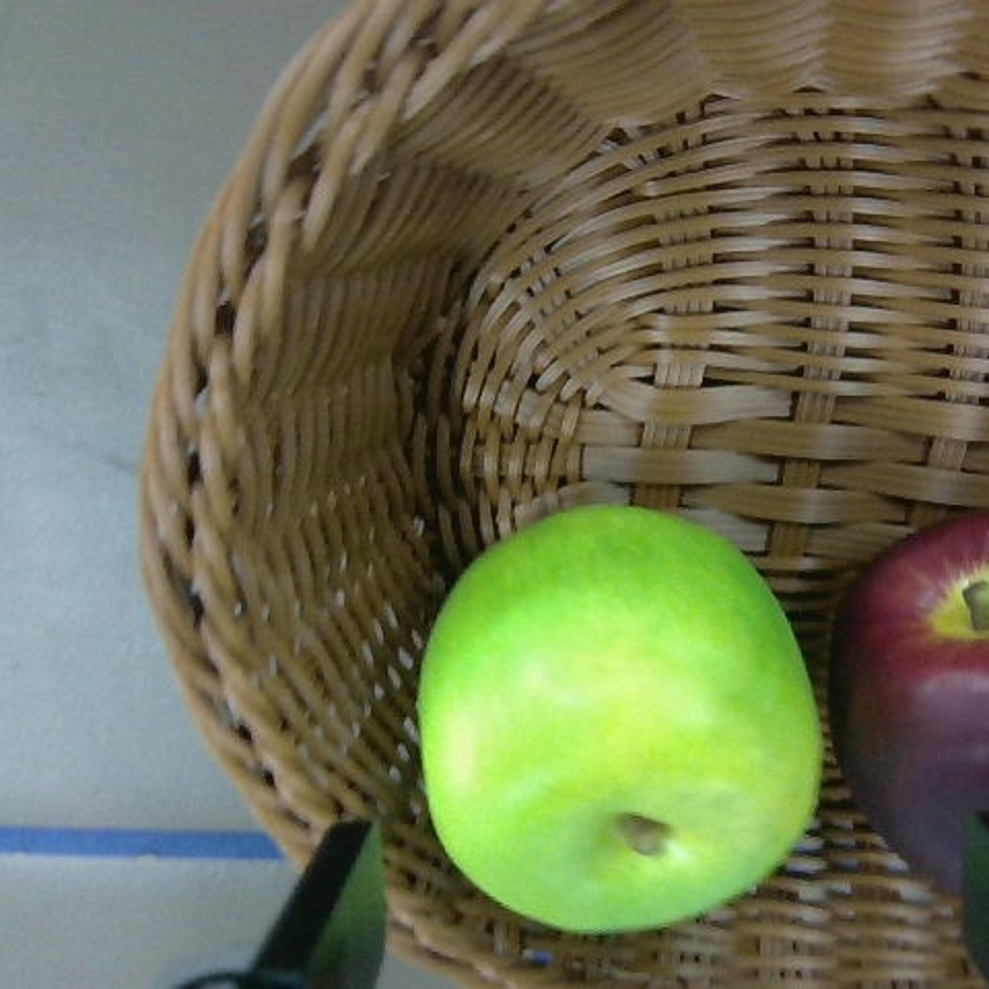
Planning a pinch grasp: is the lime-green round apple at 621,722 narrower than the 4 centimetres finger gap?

no

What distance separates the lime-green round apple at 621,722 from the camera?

about 17.0 centimetres

